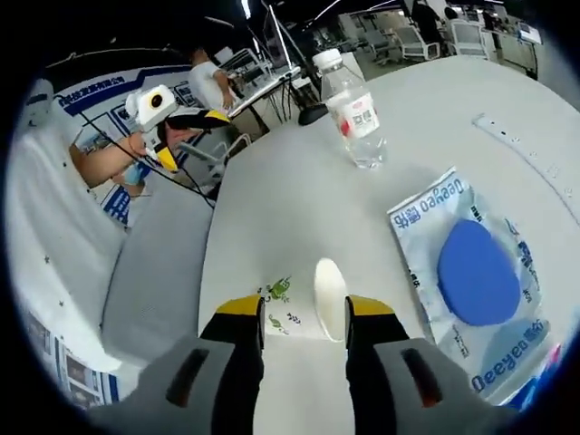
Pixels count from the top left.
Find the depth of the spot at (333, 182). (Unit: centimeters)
29.3 cm
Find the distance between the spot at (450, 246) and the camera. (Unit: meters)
0.135 m
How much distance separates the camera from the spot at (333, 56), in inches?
6.2 in
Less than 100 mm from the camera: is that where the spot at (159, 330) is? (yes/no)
no
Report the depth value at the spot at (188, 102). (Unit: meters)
2.944 m
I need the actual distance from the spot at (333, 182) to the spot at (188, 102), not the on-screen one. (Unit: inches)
162.7 in
